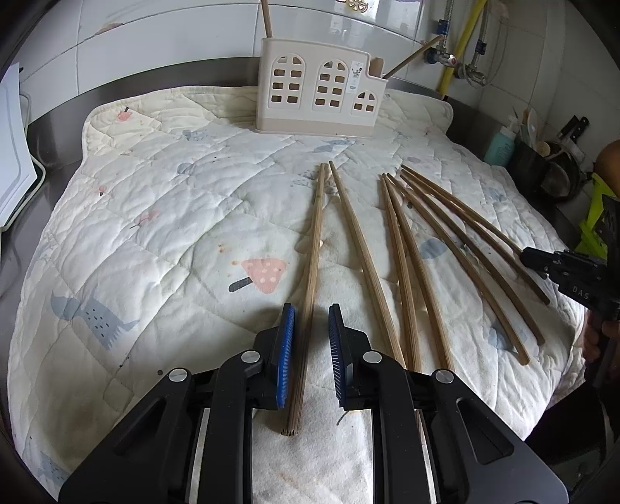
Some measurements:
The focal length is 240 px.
Prompt: How much extra depth does the cream utensil holder at (321, 93) have over the surface at (209, 175)?
Response: ~3 in

Prompt: How much extra depth does the teal bottle at (500, 145) have over the quilted mat at (155, 232)?
Response: ~11 in

Prompt: How much extra depth does the surface at (449, 116) have over the surface at (155, 152)?
Response: ~9 in

Prompt: How much extra depth does the surface at (436, 119) have over the surface at (439, 261)?
Response: ~12 in

